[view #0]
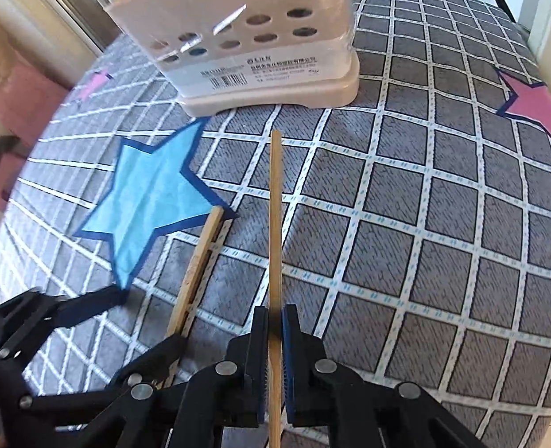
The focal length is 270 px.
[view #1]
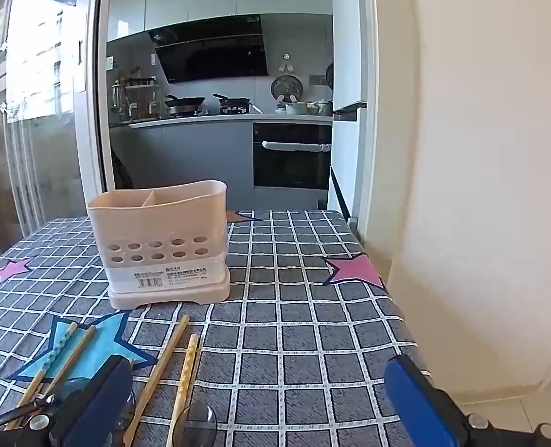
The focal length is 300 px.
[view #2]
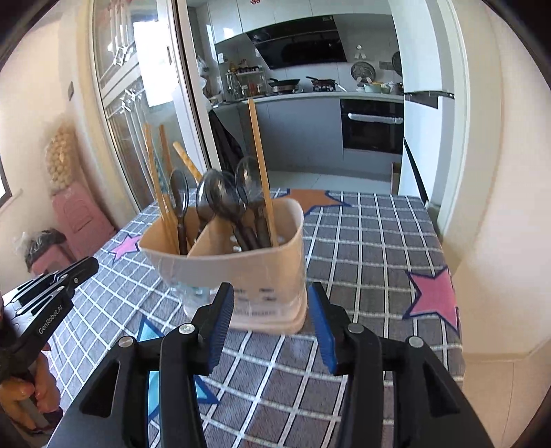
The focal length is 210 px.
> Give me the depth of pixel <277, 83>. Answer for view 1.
2286 millimetres.
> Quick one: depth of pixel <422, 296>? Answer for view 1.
578 millimetres.
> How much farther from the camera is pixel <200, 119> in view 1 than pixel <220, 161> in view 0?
1772 millimetres.
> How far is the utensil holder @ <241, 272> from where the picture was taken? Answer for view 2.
161 millimetres.
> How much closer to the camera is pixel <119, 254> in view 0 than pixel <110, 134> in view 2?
557 millimetres.
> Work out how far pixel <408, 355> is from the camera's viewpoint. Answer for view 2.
56 millimetres.
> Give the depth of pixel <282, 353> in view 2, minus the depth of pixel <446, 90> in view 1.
-236 millimetres.
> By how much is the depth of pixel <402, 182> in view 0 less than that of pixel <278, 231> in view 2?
55 millimetres.
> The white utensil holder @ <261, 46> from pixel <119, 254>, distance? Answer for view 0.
185 millimetres.
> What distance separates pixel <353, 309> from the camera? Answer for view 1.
331 millimetres.
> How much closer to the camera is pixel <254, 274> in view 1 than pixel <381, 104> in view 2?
855 millimetres.
